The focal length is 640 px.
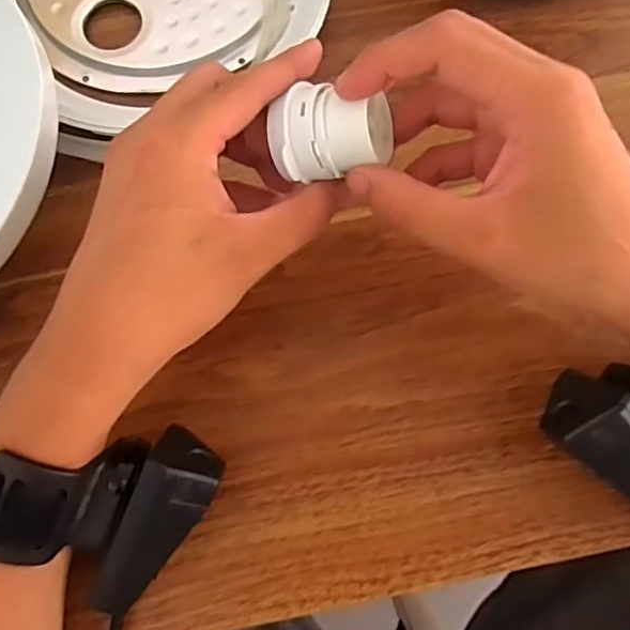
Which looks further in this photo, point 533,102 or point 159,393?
point 159,393

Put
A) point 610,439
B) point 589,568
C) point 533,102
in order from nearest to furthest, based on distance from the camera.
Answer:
1. point 533,102
2. point 610,439
3. point 589,568

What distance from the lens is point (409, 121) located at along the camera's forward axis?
0.255 meters

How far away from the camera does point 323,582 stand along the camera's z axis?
0.292 m

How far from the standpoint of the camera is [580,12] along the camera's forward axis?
35.3 centimetres

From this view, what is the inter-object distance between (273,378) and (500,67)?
0.172 meters

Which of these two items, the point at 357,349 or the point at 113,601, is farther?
the point at 357,349

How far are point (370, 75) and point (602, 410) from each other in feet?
0.493

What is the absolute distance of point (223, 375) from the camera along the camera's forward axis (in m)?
0.311

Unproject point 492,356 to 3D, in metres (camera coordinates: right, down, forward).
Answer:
(0.084, 0.019, 0.314)

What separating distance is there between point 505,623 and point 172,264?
419mm

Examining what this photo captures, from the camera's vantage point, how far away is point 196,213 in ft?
0.718

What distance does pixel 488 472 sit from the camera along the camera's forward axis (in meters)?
0.302

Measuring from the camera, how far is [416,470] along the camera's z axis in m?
0.302

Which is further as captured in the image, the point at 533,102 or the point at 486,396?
the point at 486,396

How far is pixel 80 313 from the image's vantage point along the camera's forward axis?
0.214m

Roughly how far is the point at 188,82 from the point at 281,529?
198mm

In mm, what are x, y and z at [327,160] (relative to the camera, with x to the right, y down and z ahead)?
(5, -59, 239)

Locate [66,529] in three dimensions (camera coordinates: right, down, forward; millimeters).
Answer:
(-92, 79, 241)

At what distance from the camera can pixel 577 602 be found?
18.83 inches

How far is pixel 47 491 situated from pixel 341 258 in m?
0.170

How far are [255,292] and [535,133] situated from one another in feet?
0.509

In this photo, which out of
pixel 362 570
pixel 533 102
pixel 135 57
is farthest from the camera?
pixel 135 57
